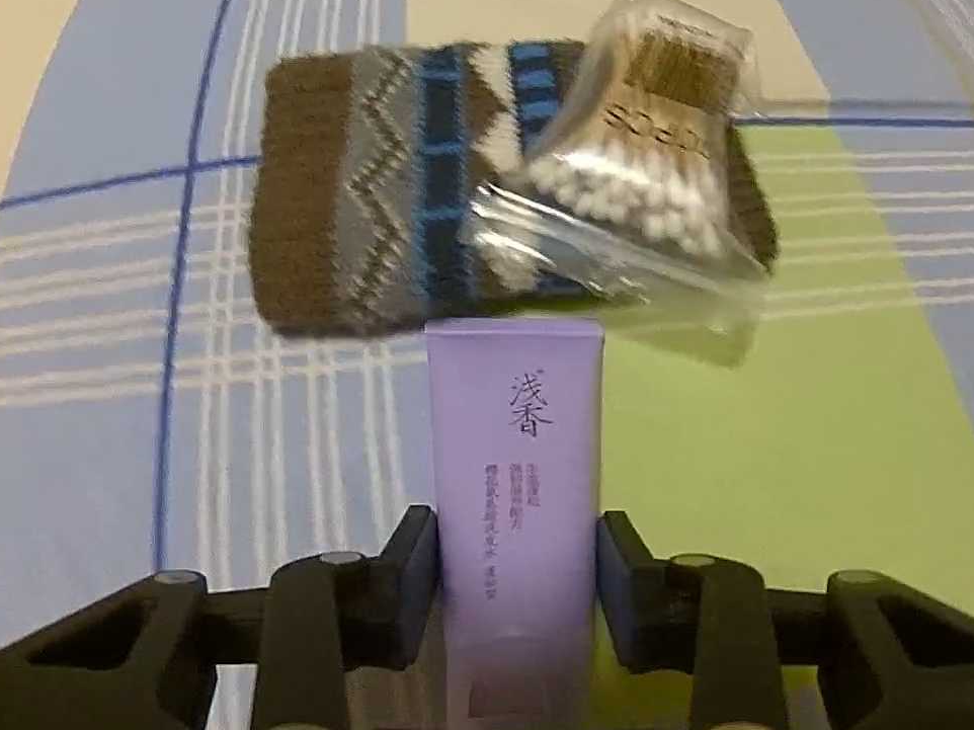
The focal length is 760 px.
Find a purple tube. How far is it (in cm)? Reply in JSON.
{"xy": [515, 389], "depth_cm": 13.1}
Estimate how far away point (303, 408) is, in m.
0.184
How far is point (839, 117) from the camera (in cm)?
23.7
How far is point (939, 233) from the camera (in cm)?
21.7
